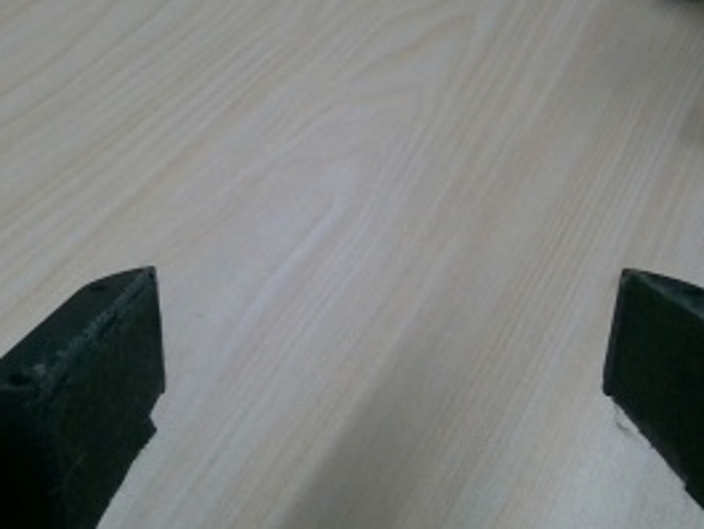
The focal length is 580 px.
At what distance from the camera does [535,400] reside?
0.18 meters

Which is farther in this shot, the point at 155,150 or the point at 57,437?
the point at 155,150

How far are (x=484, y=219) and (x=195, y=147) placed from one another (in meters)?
0.11

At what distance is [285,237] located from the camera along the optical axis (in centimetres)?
19.9

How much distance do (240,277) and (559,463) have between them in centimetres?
11.2

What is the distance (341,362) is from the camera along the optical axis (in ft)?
0.58

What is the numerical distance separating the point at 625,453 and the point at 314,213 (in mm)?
123

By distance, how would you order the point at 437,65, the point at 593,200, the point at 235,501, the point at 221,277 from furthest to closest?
the point at 437,65, the point at 593,200, the point at 221,277, the point at 235,501

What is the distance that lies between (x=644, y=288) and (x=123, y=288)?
0.08 meters

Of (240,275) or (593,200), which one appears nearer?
(240,275)

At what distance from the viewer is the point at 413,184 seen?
0.705ft

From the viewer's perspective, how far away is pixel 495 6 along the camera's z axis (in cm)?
27.6

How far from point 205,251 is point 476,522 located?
0.12 metres

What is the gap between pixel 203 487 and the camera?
0.512 feet

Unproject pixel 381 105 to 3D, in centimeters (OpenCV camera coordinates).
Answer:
(1.2, -6.5, 23.5)

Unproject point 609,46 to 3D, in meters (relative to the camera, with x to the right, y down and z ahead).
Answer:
(0.118, -0.100, 0.267)

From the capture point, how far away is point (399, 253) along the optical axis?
199 millimetres

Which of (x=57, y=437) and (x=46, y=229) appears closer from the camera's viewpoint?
(x=57, y=437)

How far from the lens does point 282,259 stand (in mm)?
195

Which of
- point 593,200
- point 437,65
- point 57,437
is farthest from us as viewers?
point 437,65

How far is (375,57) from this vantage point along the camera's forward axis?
250 mm

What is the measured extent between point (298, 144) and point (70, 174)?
8.4cm

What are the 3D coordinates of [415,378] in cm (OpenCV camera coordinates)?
(1.9, 3.5, 17.7)
